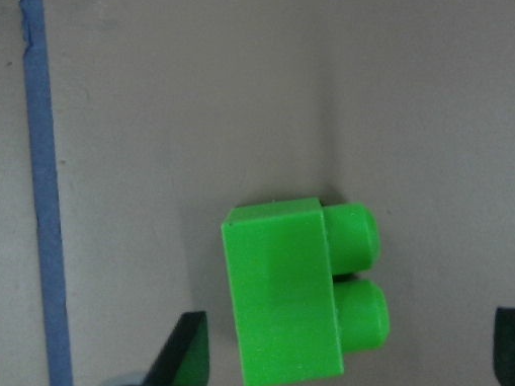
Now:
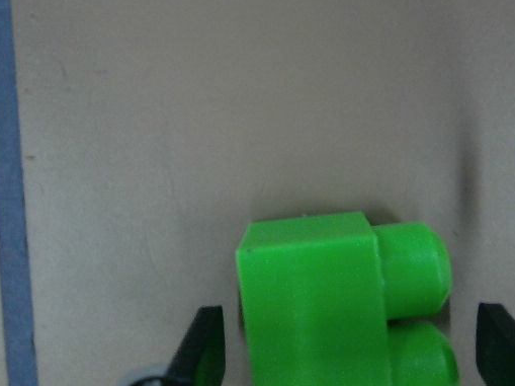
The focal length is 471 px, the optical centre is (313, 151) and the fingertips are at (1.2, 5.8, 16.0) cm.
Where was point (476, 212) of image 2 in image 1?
[403, 195]
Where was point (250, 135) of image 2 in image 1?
[231, 141]
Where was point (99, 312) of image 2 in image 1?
[117, 281]
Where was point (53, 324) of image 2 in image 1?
[81, 292]
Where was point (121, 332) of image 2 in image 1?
[135, 296]
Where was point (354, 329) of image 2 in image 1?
[308, 281]
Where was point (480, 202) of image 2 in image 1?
[406, 187]
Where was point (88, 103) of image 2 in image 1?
[107, 120]
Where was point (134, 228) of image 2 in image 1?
[143, 214]
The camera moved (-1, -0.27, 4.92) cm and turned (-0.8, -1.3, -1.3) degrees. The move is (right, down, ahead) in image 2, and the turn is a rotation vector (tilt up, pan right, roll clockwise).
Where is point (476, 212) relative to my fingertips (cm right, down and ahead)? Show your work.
Same point in image 1: (403, 195)
Lens distortion: small
Corrected for the turn = (403, 195) rotated by (0.8, 1.3, 1.3) degrees = (413, 191)
Disparity in x = 413 − 476 = -63 px
Pixels from centre = 413 − 313 = 100 px
Depth = (focal length × move right − pixels from centre × move ahead) ÷ disparity = (471 × (-1) − 100 × 4.92) ÷ (-63) = (-471 − 492) ÷ (-63) = -963 ÷ (-63) = 15.3 cm
Right of the camera = (x − centre x) × depth ÷ focal length = (476 − 313) × 15.3 ÷ 471 = 5.3 cm
Down from the camera = (y − centre y) × depth ÷ focal length = (212 − 151) × 15.3 ÷ 471 = 2.0 cm
Offset = (right, down, depth) − fingertips = (5.3, 2.0, 15.3) − (1.2, 5.8, 16.0) = (4.1, -3.8, -0.7) cm
Between the fingers? no
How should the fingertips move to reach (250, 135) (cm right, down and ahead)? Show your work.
Same point in image 1: (231, 141)
Lens distortion: small
Corrected for the turn = (231, 141) rotated by (0.8, 1.3, 1.3) degrees = (242, 133)
Disparity in x = 242 − 250 = -8 px, too small to triangulate
Depth ≈ 15.3 cm
Right of the camera = (x − centre x) × depth ÷ focal length = (250 − 313) × 15.3 ÷ 471 = -2.0 cm
Down from the camera = (y − centre y) × depth ÷ focal length = (135 − 151) × 15.3 ÷ 471 = -0.5 cm
Offset = (right, down, depth) − fingertips = (-2.0, -0.5, 15.3) − (1.2, 5.8, 16.0) = (-3.2, -6.3, -0.7) cm
Between the fingers? no
